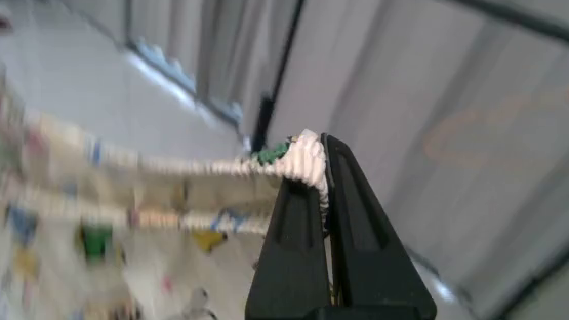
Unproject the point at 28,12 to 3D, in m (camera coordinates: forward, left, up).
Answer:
(2.702, 2.103, 1.208)

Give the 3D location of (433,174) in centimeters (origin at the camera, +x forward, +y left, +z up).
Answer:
(144.6, -65.4, -6.5)

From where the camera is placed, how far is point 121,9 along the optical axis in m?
2.466

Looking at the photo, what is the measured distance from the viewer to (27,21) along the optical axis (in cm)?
257.5

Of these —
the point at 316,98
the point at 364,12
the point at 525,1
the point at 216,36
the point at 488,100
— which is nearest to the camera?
the point at 525,1

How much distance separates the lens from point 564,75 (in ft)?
3.404

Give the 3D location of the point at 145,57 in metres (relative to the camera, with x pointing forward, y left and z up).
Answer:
(2.538, 1.071, 0.784)

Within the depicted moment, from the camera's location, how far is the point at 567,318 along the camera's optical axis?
1.245 metres

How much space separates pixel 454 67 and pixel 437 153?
1.193 feet

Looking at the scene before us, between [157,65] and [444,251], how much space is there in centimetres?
225.1

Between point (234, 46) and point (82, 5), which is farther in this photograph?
point (82, 5)

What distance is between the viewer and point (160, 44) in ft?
8.008

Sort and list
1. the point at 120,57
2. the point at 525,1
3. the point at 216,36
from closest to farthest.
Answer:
the point at 525,1, the point at 216,36, the point at 120,57

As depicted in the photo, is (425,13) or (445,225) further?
(445,225)

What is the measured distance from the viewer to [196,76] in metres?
2.080

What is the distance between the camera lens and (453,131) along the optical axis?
1.333 m

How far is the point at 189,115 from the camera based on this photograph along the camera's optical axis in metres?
2.091

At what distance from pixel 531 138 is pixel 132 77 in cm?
229.4

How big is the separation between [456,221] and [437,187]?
0.170m

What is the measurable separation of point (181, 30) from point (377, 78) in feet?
4.758

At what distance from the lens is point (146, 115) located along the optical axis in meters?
1.970

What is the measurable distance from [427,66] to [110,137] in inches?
61.06

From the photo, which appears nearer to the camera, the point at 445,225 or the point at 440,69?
the point at 440,69
